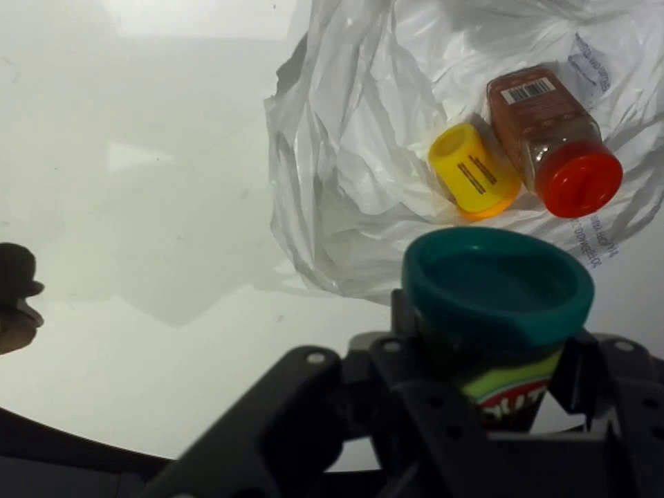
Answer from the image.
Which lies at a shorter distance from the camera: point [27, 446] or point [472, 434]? point [472, 434]
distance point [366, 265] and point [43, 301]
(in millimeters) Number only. 285
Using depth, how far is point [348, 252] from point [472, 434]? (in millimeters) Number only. 279
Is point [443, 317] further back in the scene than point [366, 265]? no
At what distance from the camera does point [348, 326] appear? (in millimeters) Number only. 521
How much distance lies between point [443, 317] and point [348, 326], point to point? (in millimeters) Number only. 404
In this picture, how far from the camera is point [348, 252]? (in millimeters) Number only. 363
